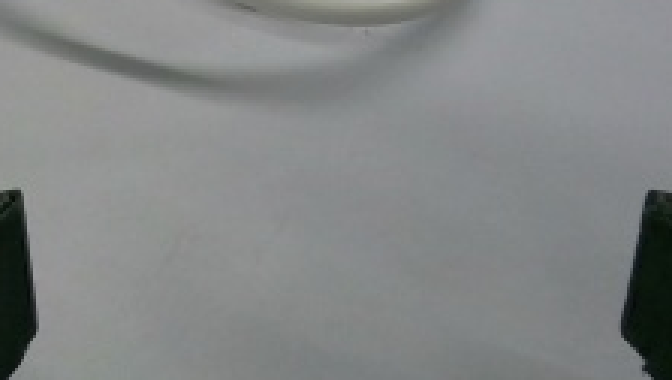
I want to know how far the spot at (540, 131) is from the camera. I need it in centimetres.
16.1 centimetres

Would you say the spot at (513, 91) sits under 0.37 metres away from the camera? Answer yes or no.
yes

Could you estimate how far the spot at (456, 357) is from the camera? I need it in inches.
5.0 inches

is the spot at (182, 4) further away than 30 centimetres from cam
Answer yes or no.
no

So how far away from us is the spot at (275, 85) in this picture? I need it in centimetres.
17.0 centimetres

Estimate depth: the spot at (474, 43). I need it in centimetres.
17.9 centimetres

